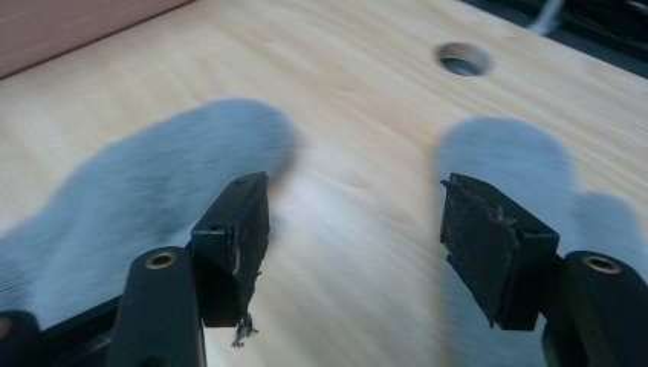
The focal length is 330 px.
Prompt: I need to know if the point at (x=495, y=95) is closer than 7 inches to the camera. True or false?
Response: false

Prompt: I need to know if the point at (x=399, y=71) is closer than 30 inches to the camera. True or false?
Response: true

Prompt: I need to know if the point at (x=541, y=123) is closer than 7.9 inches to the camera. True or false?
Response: false

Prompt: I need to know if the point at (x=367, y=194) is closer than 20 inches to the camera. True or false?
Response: true

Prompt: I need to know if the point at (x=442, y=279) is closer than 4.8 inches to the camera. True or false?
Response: false

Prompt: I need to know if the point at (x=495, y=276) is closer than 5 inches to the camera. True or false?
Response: true

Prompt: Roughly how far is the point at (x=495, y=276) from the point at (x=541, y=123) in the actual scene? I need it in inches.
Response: Roughly 8.9 inches.

